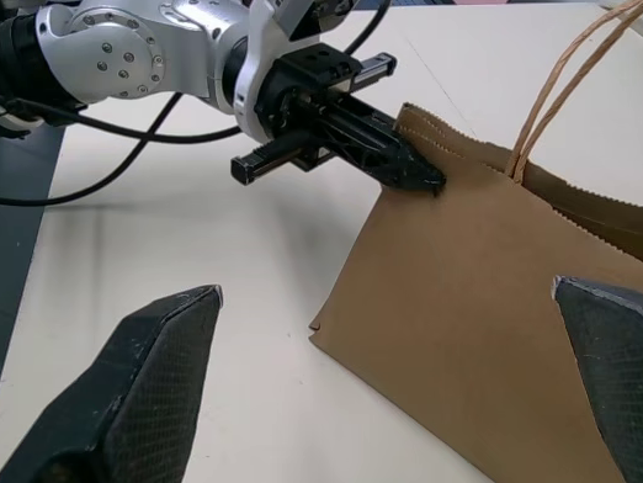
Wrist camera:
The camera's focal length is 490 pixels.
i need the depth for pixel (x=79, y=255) That's 13.2 inches.
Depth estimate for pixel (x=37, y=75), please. 11.0 inches, roughly.
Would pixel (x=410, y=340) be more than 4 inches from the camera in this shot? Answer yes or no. yes
